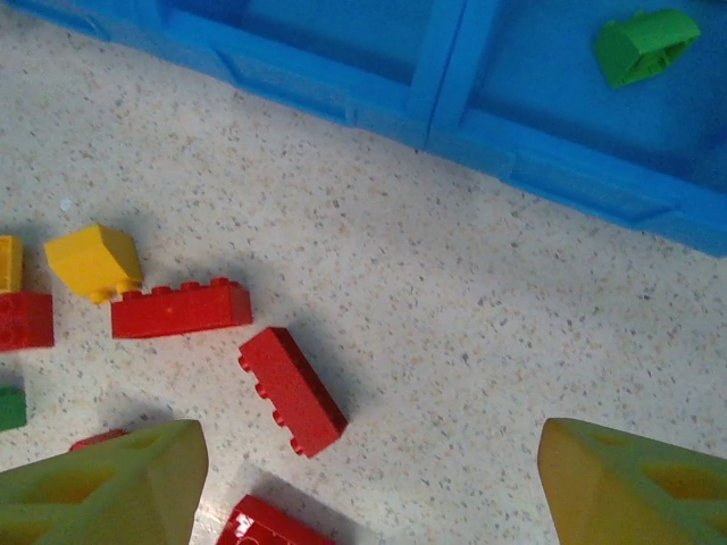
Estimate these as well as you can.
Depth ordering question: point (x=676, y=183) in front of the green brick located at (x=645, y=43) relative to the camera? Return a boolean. true
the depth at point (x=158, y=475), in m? 0.074 m
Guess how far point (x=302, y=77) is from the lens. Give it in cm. 21.0 cm
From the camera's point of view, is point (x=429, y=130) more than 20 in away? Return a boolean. false
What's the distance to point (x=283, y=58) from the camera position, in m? 0.211 m
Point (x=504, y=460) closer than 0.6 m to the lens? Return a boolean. true
